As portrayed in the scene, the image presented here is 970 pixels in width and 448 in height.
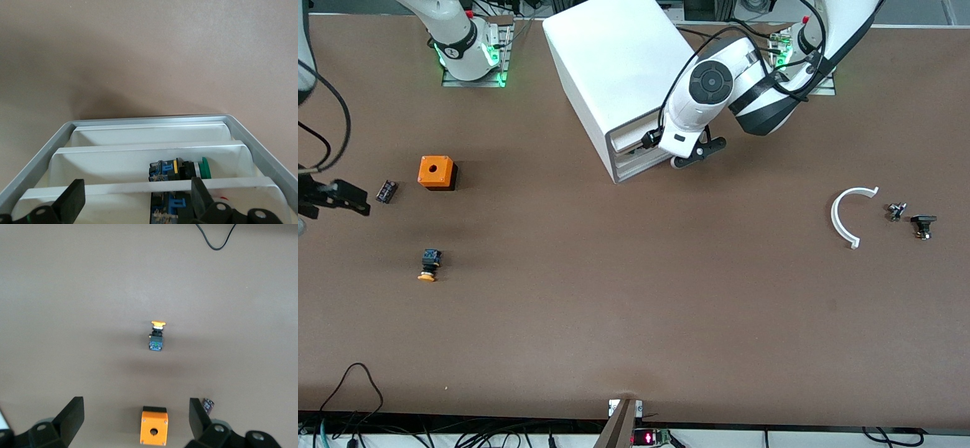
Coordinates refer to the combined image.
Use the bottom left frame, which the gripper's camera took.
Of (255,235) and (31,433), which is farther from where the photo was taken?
(255,235)

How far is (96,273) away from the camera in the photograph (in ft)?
1.624

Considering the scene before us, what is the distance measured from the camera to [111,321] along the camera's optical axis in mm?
513

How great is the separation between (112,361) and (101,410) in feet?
0.518

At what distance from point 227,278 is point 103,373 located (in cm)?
44.2

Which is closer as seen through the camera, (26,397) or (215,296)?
(215,296)

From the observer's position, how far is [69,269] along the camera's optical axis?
495mm

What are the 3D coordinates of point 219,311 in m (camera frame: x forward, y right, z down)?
(0.504, 0.194, -0.072)

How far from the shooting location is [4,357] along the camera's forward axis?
1.747 feet

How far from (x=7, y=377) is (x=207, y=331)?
611mm

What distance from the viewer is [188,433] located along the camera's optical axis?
0.555 metres

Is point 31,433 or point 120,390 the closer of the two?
point 31,433

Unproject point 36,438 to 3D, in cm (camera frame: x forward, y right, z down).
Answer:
(9.7, -6.2, 5.5)

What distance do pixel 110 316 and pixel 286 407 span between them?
0.591 m

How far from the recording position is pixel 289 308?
499 millimetres

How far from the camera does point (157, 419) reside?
18.92 inches

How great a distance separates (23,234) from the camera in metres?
0.484

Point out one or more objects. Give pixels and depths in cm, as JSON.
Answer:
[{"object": "orange cube", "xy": [154, 426], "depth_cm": 48.3}]
